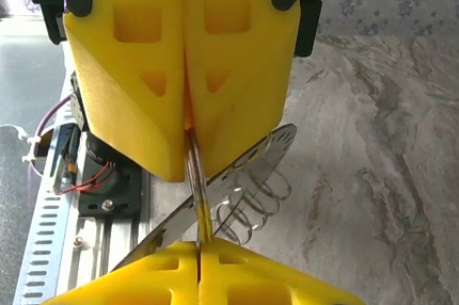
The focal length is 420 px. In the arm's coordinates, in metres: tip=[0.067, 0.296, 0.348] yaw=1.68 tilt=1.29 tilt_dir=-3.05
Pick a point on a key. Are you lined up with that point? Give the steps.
Key: at (195, 180)
Spot straight below the gripper: (199, 261)
Offset right in the picture: about -0.001 m
Offset up in the picture: about 0.005 m
Picture right, in the arm's axes = (cos(yaw), sin(yaw)) = (cos(1.68), sin(1.68)) = (-0.109, 0.994)
Picture up, in the arm's axes = (-sin(yaw), cos(yaw)) = (-0.994, -0.109)
Move = offset right * picture right + offset up * picture up = -0.001 * (-0.109, 0.994) + 0.005 * (-0.994, -0.109) = (-0.005, -0.002) m
New position = tip + move = (0.067, 0.296) + (-0.005, -0.002) = (0.062, 0.294) m
Distance to move = sqrt((-0.005)^2 + (-0.002)^2) = 0.005 m
Lined up (within 0.02 m)? 0.005 < 0.02, so yes
